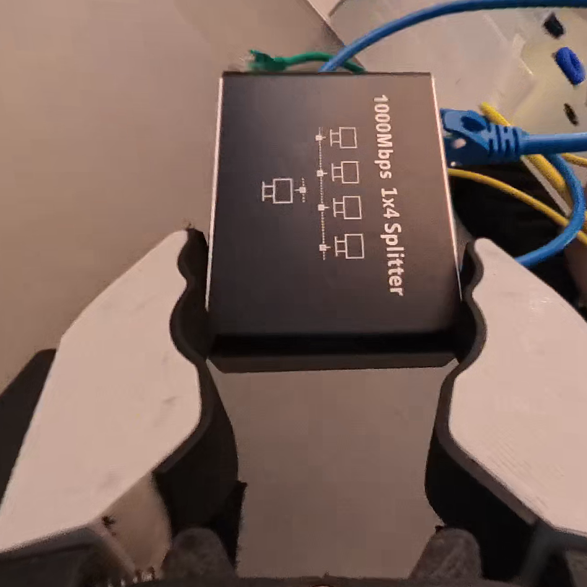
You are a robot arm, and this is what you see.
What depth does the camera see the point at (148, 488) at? ~7.0 centimeters
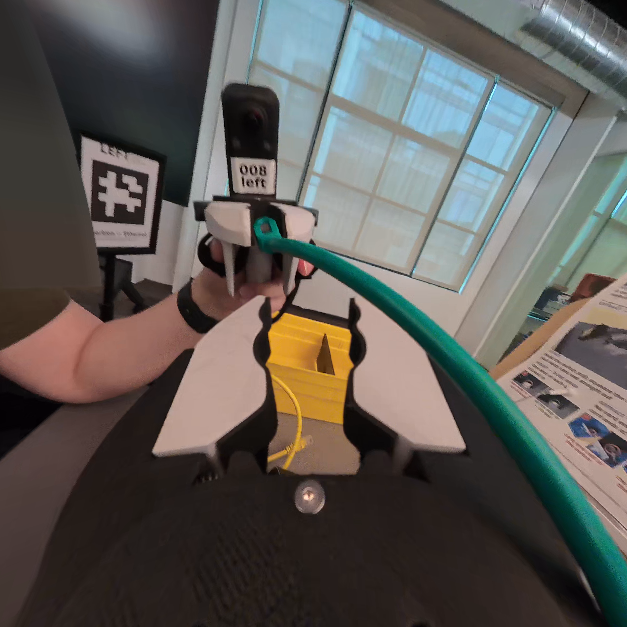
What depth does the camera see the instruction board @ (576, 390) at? ~33.6 centimeters
